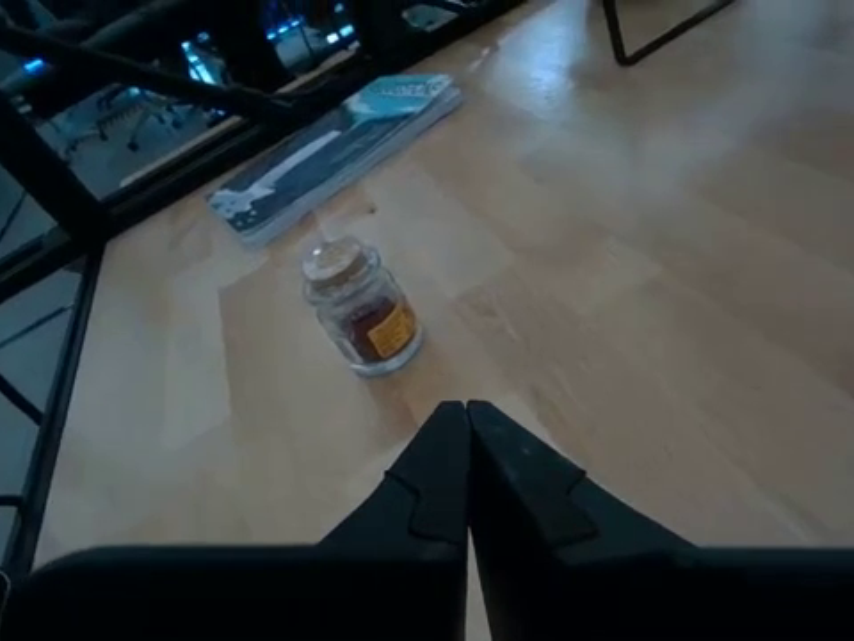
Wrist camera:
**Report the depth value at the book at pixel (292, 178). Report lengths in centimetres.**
Approximately 48.0 centimetres.

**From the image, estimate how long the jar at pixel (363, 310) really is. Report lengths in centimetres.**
Approximately 6.8 centimetres.

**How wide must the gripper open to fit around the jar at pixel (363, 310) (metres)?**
Around 0.038 metres, I'd say.

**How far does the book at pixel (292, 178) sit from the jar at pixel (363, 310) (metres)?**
Around 0.260 metres.

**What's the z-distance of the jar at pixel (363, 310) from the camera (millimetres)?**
The depth is 260 millimetres.

